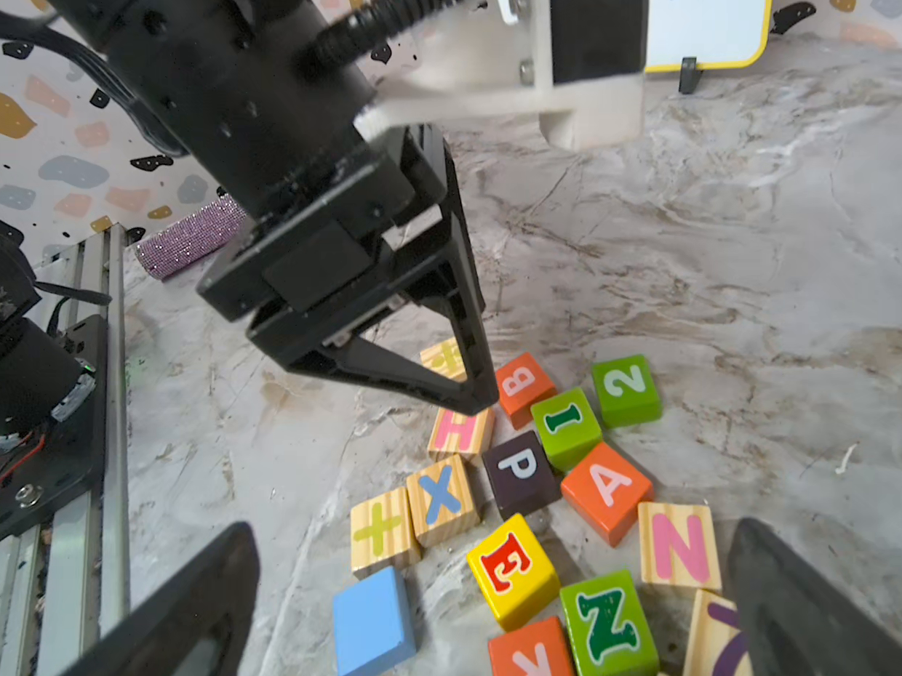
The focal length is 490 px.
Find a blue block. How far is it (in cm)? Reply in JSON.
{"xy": [372, 620], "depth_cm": 20.5}
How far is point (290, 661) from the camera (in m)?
0.215
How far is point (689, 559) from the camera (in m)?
0.193
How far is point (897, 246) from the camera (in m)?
0.296
